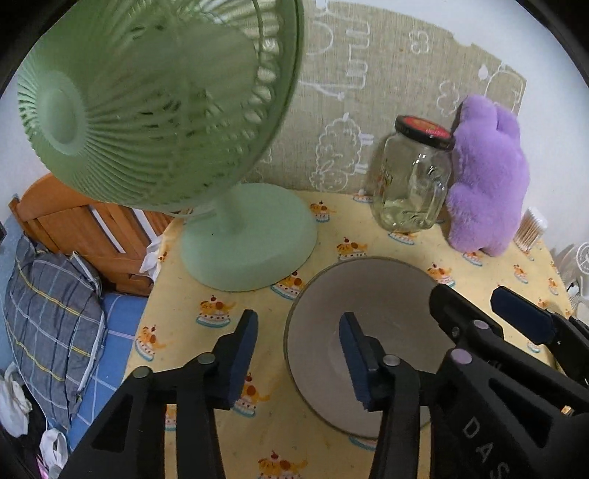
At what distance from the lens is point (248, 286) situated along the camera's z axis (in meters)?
0.23

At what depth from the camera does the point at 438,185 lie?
0.642ft

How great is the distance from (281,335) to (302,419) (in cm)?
7.8

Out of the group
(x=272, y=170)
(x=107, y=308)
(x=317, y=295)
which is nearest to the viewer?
(x=317, y=295)

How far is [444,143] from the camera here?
0.562 ft

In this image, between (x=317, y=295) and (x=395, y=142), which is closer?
(x=317, y=295)

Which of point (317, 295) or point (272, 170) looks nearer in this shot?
point (317, 295)

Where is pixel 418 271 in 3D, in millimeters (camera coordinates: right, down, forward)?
(92, 10, 154)

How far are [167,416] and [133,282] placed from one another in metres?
0.59

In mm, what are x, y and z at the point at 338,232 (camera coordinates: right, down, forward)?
(50, -30, 273)

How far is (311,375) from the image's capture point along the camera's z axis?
122 mm

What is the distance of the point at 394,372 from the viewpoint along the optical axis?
6.7 cm

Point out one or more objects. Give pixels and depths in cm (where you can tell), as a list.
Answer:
- green fan (250,240): 24.3 cm
- grey bowl (387,306): 16.4 cm
- plaid pillow (52,321)

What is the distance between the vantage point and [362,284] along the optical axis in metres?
0.16

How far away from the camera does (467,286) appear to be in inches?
8.69

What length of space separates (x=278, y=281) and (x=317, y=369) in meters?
0.12

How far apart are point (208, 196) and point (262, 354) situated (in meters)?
0.14

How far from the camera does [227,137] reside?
0.09m
